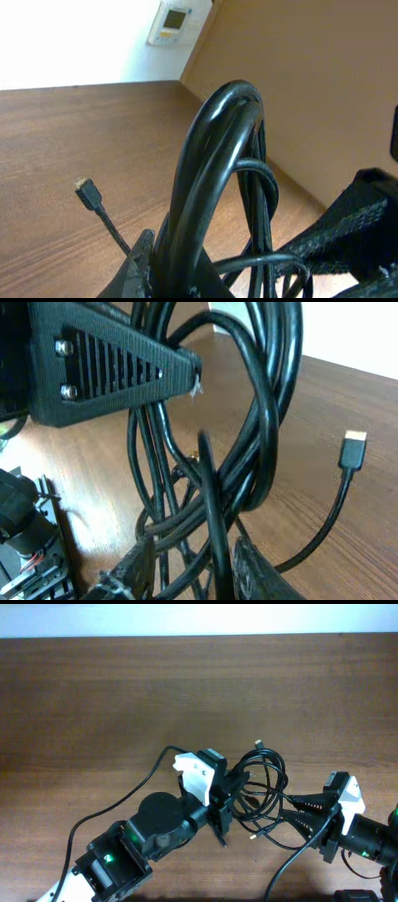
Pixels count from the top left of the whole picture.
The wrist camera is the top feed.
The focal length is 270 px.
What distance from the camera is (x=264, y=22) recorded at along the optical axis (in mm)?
833

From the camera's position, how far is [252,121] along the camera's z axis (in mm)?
85

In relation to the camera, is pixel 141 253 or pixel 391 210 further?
pixel 391 210

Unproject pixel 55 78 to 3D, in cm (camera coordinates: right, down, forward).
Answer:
(-36.2, -17.9, 64.5)

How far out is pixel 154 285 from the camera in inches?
2.43

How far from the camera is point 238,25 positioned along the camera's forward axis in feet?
2.892

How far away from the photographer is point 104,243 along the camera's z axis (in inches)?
16.44

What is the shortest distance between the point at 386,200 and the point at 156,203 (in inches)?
16.41

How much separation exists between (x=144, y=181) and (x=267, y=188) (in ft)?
1.496

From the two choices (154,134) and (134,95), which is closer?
(154,134)

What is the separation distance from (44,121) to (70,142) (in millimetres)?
77

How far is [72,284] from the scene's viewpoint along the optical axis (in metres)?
0.351

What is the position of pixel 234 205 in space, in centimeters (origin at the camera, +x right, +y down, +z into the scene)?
(8.0, 13.3, 63.9)

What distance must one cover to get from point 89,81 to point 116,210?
0.426m

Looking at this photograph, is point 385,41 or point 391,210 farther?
point 385,41

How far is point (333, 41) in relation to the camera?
74.8 cm

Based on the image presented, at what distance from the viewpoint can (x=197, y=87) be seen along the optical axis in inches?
40.23
